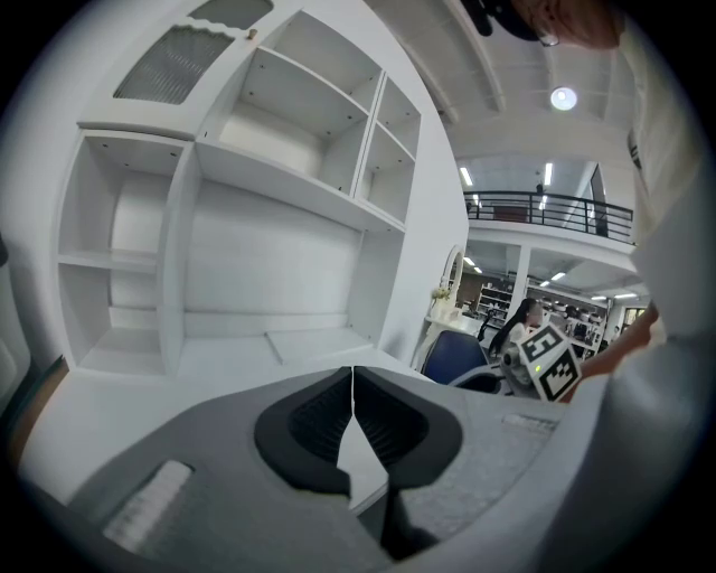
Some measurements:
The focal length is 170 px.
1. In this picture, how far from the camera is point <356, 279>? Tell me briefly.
3 ft or so.
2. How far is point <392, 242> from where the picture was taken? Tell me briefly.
2 ft, roughly.
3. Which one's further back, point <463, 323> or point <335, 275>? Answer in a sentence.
The farther one is point <463, 323>.
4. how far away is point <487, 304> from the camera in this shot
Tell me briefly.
15 ft or so.
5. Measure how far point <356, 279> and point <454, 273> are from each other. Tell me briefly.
6 ft
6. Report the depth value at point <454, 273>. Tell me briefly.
About 7 ft from the camera.
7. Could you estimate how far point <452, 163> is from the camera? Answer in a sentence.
The depth is 5 ft.
